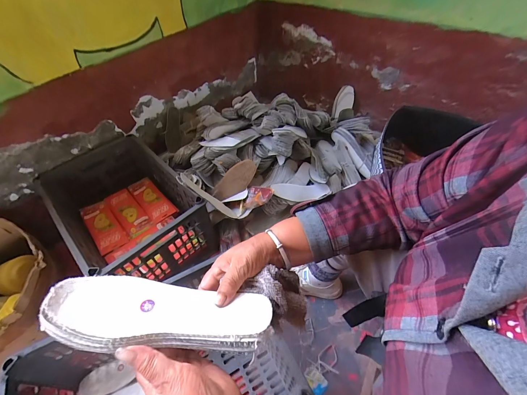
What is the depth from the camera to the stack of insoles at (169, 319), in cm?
27.9
